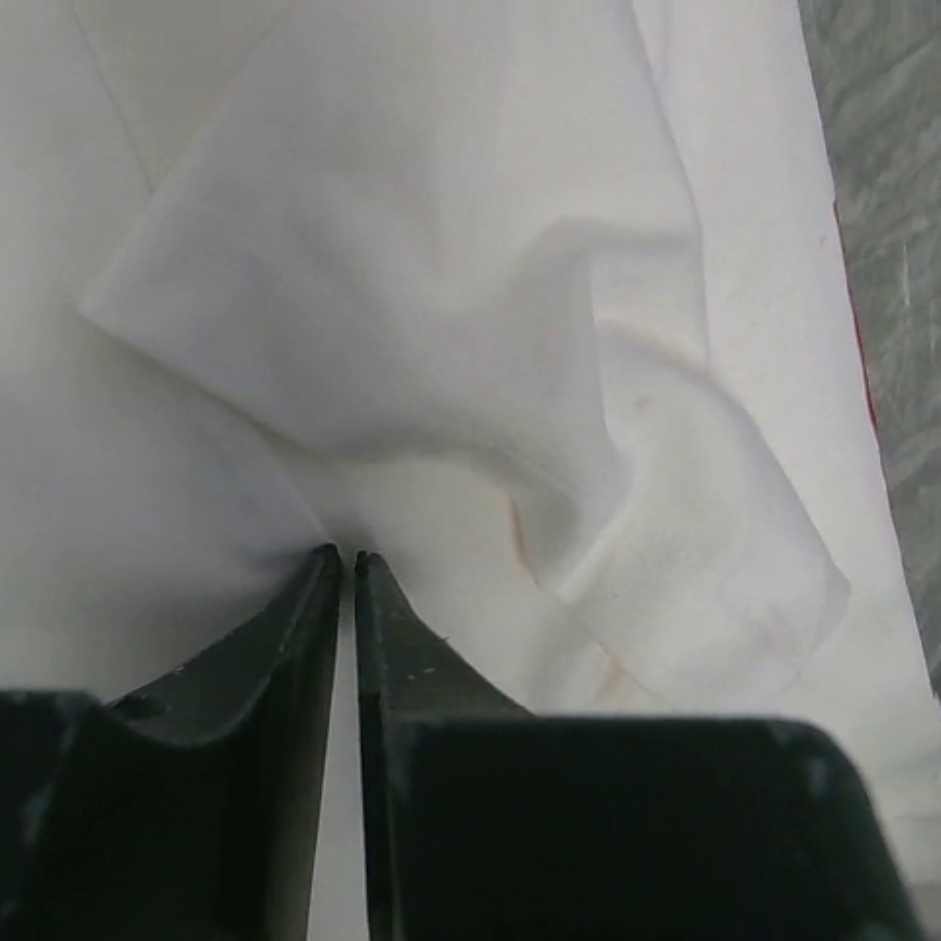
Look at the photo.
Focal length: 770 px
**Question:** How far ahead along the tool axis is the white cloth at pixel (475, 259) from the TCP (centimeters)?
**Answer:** About 4.2 centimeters.

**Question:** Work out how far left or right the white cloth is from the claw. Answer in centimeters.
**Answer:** Right 2.4 centimeters.

